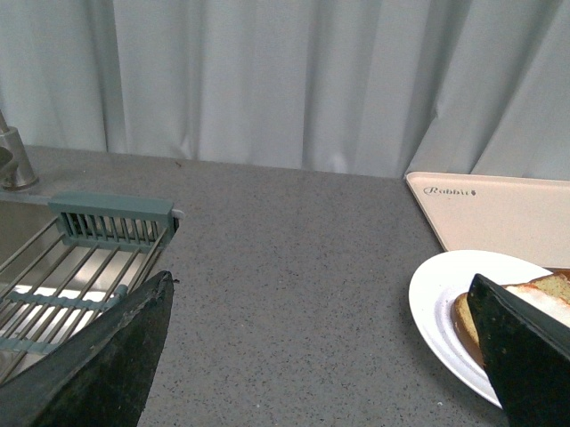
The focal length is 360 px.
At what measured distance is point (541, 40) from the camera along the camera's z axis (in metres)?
0.539

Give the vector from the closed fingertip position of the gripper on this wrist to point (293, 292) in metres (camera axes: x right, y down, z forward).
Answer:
(0.001, 0.066, 0.321)

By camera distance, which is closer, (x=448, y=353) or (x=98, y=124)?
(x=448, y=353)

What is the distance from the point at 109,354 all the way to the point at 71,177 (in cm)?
67.6

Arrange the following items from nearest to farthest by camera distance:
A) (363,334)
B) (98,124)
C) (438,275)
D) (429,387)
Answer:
1. (429,387)
2. (363,334)
3. (438,275)
4. (98,124)

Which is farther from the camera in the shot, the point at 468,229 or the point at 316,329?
the point at 468,229

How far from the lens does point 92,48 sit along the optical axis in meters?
0.605

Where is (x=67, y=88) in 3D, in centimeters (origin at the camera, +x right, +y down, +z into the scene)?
(-39.6, -23.7, 64.1)

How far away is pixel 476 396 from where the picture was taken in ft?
1.074

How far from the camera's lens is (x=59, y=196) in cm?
53.3

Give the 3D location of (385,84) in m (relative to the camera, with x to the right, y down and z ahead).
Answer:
(0.169, -0.226, 0.598)

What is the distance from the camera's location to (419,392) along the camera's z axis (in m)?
0.326

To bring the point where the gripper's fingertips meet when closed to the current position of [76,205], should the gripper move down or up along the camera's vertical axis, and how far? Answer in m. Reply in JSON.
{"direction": "up", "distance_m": 0.040}

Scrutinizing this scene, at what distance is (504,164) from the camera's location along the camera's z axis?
680 millimetres

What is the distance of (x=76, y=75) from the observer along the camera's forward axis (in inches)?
24.63

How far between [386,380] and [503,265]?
0.766ft

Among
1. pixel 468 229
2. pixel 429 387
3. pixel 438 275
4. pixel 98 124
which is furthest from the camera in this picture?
pixel 98 124

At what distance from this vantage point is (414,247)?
1.688 feet

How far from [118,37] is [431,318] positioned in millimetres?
618

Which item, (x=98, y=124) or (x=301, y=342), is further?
(x=98, y=124)

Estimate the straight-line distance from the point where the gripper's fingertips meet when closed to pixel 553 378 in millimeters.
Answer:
56

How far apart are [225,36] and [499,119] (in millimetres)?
493

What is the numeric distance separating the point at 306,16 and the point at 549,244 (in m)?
0.513

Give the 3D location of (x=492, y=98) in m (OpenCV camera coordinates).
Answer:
(0.359, -0.208, 0.608)

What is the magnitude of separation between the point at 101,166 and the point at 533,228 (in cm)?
77.2

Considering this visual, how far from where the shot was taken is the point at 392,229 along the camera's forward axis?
552 mm

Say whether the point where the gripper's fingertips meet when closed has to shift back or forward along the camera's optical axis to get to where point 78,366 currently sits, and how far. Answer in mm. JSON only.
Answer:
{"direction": "back", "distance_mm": 38}
